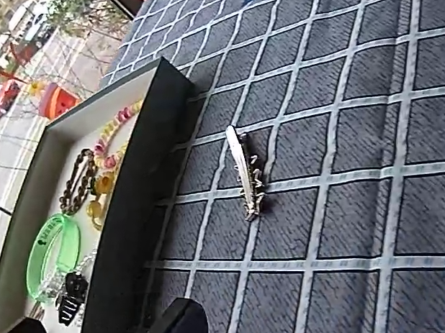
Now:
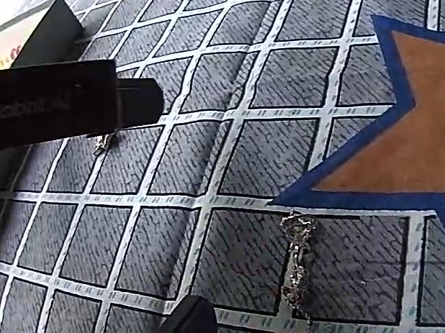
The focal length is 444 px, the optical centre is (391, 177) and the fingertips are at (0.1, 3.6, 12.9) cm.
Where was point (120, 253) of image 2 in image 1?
[300, 318]
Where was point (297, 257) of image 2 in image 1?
out of view
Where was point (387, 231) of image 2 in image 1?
out of view
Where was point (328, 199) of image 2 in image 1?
out of view
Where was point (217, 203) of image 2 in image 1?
[396, 264]
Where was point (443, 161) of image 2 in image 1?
out of view
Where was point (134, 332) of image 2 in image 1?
out of view
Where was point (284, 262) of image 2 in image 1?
out of view
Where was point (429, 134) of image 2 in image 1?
out of view
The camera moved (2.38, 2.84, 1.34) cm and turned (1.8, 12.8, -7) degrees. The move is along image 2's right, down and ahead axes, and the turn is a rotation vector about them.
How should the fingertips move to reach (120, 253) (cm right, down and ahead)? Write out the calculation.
In image 1: (300, 318)
Lens distortion: significant, but it mostly cancels in the depth
Without the rotation = (300, 318) rotated by (-1.8, -12.8, 7) degrees = (169, 326)
Parallax in y = 326 - 253 = 73 px
Pixels from centre = 326 - 177 = 149 px
Depth = (focal length · move down - pixels from centre · move ahead) / parallax = (444 · 2.84 - 149 · 1.34) / 73 = (1260.96 - 199.66) / 73 = 1061.3 / 73 = 14.5 cm
Right of the camera ≈ -10.4 cm
Down from the camera ≈ 2.9 cm
From the fingertips = (right, down, depth) - fingertips = (-10.4, 2.9, 14.5) - (0.1, 3.6, 12.9) = (-10.5, -0.7, 1.6) cm
Is that point where the fingertips would close? no
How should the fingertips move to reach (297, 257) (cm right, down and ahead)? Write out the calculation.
In image 1: out of view, so can't triangulate
Estimated depth ≈ 14.1 cm
Right of the camera = (x - centre x) · depth / focal length = (297 - 391) · 14.1 / 444 = -3.0 cm
Down from the camera = (y - centre y) · depth / focal length = (257 - 177) · 14.1 / 444 = 2.5 cm
From the fingertips = (right, down, depth) - fingertips = (-3.0, 2.5, 14.1) - (0.1, 3.6, 12.9) = (-3.1, -1.1, 1.2) cm
Is that point where the fingertips would close? maybe
